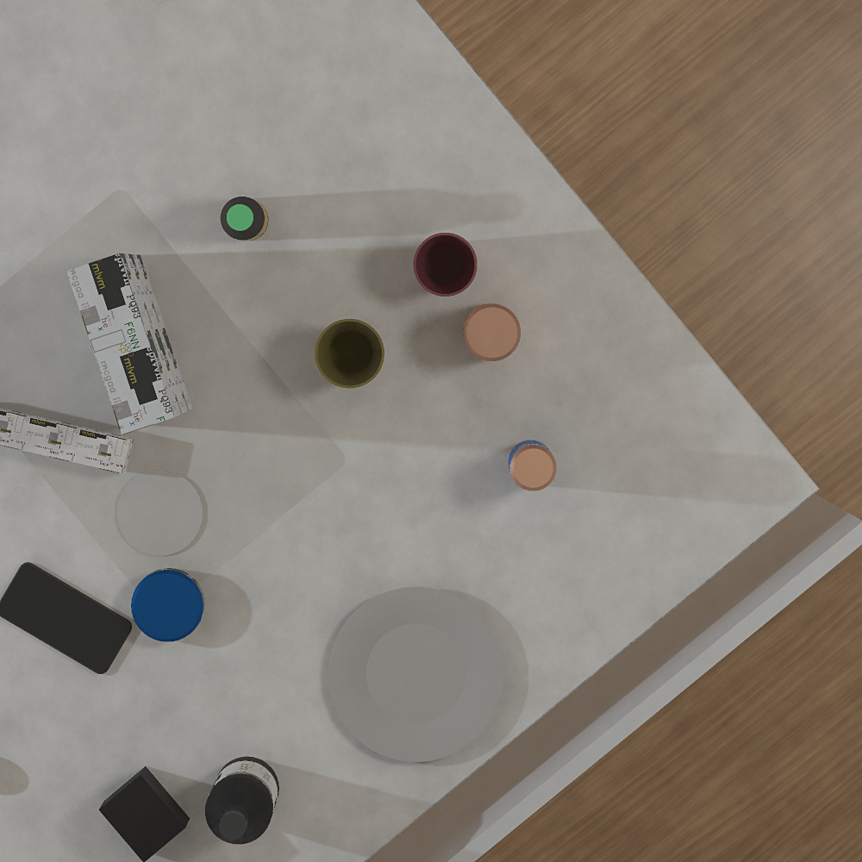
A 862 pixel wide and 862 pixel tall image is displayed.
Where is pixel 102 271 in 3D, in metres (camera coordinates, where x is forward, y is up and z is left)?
(3.984, 0.175, 0.361)

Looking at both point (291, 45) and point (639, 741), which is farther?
point (639, 741)

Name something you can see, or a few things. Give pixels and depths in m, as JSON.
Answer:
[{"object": "cup", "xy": [445, 264], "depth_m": 4.270}, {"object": "phone", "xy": [64, 618], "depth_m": 4.284}]

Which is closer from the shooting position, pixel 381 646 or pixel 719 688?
pixel 381 646

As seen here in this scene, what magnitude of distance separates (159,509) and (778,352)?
1233 millimetres

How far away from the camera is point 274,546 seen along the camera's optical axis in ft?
14.069

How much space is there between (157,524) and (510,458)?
16.97 inches

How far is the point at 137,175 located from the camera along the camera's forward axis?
4271 mm

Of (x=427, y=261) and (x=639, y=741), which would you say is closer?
(x=427, y=261)

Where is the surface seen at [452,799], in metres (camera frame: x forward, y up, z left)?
(4.644, -0.472, -0.028)

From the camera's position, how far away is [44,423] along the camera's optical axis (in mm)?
4238

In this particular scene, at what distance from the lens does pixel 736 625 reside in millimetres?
4175

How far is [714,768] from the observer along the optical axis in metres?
5.208

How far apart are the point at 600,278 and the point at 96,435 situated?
0.619 meters

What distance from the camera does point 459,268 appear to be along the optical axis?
4270 mm

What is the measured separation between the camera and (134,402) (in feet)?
13.090

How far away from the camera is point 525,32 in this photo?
5.165m

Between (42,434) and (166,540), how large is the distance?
0.195 metres
